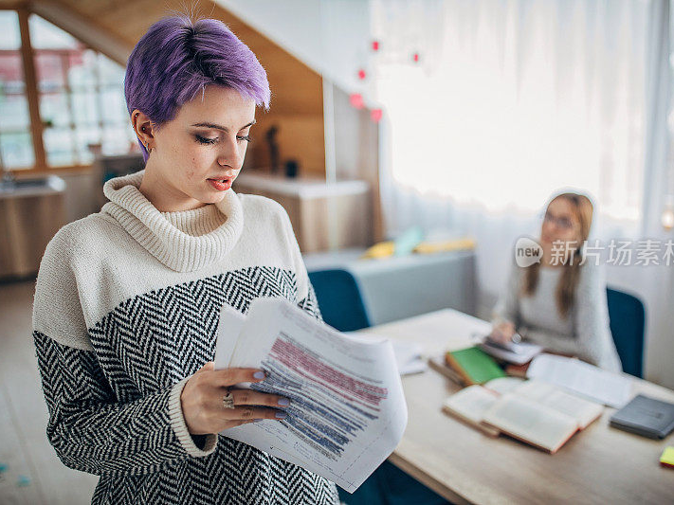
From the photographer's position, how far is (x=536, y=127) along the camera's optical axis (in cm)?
317

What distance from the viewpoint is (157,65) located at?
0.74m

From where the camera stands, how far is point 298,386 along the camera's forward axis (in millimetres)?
731

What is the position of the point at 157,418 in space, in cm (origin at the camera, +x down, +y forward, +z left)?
(20, 73, 22)

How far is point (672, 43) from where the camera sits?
8.10 ft

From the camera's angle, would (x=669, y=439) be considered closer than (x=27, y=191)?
Yes

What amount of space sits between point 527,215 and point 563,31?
3.14ft

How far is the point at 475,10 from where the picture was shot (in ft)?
11.3

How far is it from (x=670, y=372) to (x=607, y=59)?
4.75 ft

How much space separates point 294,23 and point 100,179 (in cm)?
286

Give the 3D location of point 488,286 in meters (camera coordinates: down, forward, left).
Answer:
(0.20, 3.57, -0.90)

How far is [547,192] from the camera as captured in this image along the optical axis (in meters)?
3.15

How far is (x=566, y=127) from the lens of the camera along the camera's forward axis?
3018 millimetres

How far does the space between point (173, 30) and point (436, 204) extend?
11.0 ft

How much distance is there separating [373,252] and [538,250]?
1.52 m

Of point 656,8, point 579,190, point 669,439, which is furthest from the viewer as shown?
point 579,190

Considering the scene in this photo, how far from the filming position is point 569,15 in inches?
115

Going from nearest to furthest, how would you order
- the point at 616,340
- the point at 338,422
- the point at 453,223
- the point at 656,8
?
the point at 338,422 < the point at 616,340 < the point at 656,8 < the point at 453,223

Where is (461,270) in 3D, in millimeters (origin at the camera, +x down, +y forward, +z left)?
(106, 3525, -728)

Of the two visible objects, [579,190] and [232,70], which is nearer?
[232,70]

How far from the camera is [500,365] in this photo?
1.79 metres

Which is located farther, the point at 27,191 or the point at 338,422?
the point at 27,191

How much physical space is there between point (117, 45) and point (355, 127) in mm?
1760
